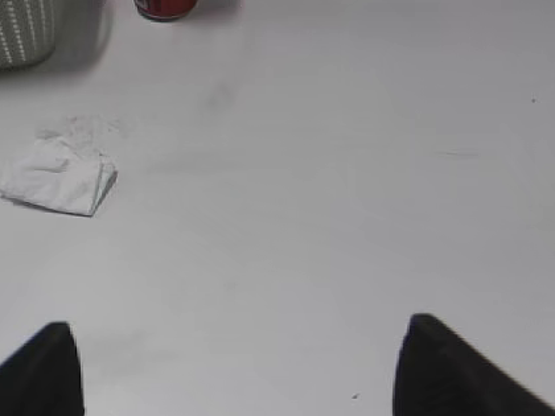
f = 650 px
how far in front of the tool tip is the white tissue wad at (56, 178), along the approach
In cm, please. 30.5
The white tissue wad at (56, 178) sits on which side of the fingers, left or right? left
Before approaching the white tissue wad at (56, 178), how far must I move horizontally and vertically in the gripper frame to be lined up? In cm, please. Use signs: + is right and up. (-11.6, -6.7)
